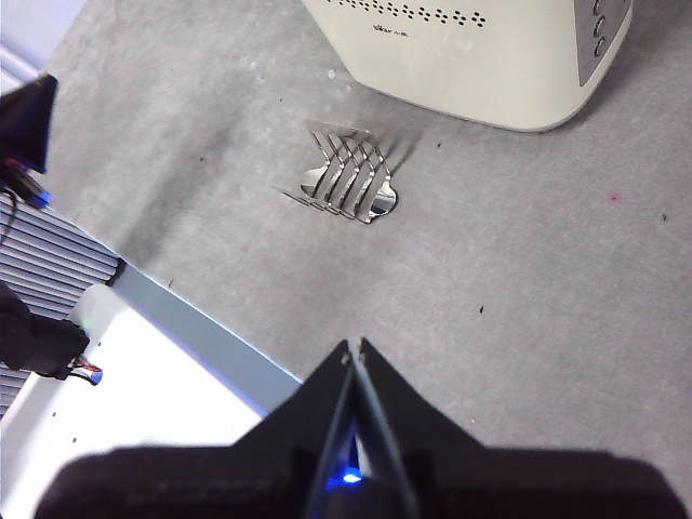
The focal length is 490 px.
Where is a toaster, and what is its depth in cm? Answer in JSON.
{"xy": [508, 64], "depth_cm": 34.1}
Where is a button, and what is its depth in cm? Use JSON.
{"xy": [599, 27], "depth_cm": 34.1}
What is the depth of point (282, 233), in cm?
51.4
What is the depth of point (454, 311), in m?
0.406
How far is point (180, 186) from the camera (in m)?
0.610
